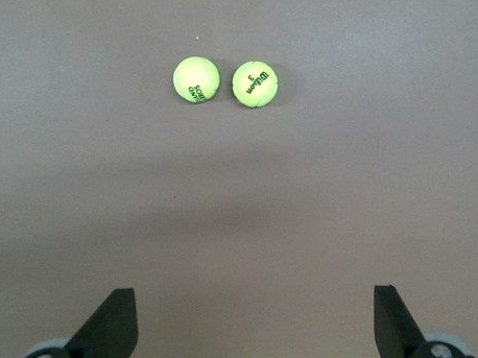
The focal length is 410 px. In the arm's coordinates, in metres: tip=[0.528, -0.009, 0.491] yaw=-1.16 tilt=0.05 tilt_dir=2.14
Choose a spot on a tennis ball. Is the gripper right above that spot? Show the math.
Tennis ball: pixel (255, 79)
Spot straight below the gripper: (289, 145)
Error right in the picture ≈ -0.046 m
Error up in the picture ≈ 0.103 m
Picture right, in the arm's axes = (cos(yaw), sin(yaw)) = (cos(-1.16), sin(-1.16)) = (0.399, -0.917)
Picture up, in the arm's axes = (-sin(yaw), cos(yaw)) = (0.917, 0.399)
Move = error right · picture right + error up · picture up = -0.046 · (0.399, -0.917) + 0.103 · (0.917, 0.399) = (0.076, 0.083) m
Goal = tip + move = (0.528, -0.009) + (0.076, 0.083) = (0.604, 0.074) m
Distance to move = √(0.076² + 0.083²) = 0.113 m
Lined up (within 0.02 m)? 0.113 ≥ 0.02, so no
